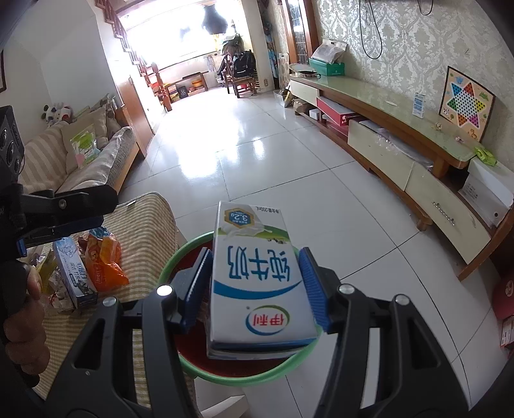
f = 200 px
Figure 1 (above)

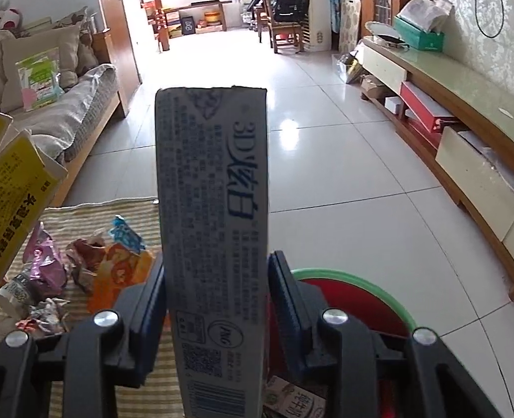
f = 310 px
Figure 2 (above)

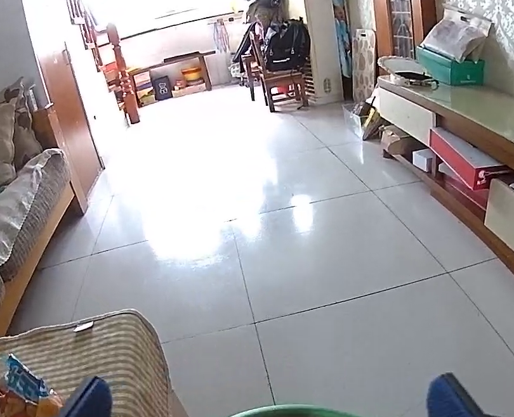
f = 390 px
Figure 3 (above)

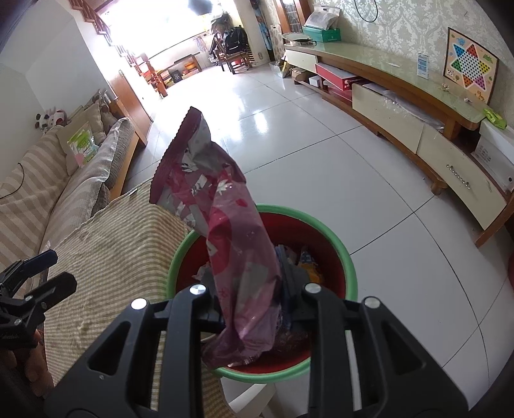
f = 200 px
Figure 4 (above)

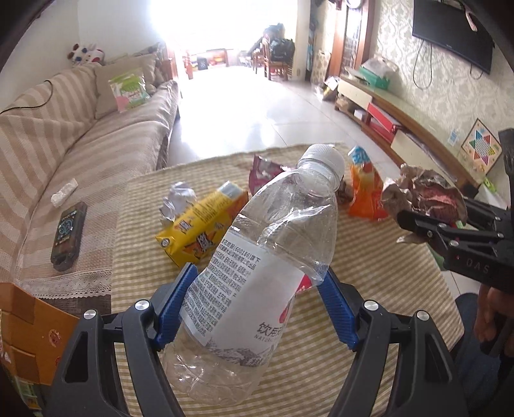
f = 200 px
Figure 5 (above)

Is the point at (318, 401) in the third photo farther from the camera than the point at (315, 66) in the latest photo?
nope
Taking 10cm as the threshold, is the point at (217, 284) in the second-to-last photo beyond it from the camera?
nope
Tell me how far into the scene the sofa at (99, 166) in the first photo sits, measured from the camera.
about 94.7cm
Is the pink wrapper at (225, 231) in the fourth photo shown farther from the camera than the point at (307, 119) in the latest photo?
nope
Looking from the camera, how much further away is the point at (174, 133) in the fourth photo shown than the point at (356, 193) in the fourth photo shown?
about 89.4cm
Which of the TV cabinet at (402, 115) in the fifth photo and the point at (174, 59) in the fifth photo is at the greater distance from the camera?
the point at (174, 59) in the fifth photo
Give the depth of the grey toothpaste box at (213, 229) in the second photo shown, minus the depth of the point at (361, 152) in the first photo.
-89.5cm
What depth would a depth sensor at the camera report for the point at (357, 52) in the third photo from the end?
about 269.1cm
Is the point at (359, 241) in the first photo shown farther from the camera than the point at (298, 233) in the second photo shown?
nope
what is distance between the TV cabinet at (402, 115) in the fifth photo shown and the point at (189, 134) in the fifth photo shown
about 158.0cm
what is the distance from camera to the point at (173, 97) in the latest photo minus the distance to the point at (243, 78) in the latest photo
about -136.8cm
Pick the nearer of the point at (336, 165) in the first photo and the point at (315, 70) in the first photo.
the point at (336, 165) in the first photo
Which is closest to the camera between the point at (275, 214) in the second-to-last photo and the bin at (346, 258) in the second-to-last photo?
the bin at (346, 258) in the second-to-last photo
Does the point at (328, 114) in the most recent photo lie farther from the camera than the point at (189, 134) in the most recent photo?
yep
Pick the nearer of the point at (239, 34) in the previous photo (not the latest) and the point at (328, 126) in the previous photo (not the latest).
the point at (328, 126) in the previous photo (not the latest)
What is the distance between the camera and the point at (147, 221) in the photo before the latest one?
about 31.3cm
